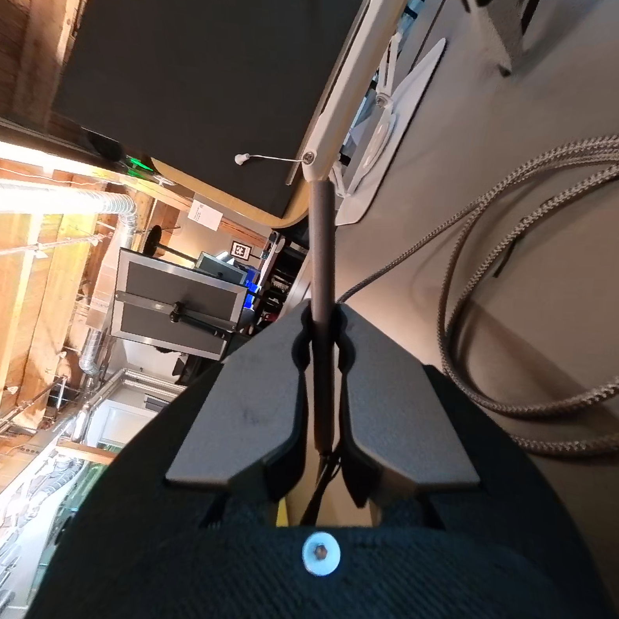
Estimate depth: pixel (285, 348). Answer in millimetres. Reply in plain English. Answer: Approximately 100 mm.
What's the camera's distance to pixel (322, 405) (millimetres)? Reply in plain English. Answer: Pixel (322, 405) sits about 124 mm away.
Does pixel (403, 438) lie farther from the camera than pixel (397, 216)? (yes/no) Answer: no
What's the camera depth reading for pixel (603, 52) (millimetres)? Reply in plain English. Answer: Approximately 147 mm.
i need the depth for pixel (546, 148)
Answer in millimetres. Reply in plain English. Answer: Looks like 154 mm.
